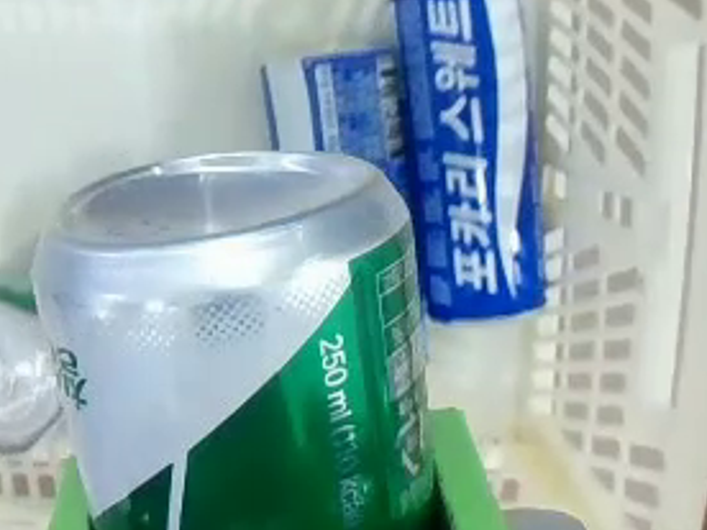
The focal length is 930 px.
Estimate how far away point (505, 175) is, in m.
0.335
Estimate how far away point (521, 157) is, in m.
0.337
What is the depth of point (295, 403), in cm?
10.7
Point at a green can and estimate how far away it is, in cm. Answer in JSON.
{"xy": [226, 295], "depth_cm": 10.5}
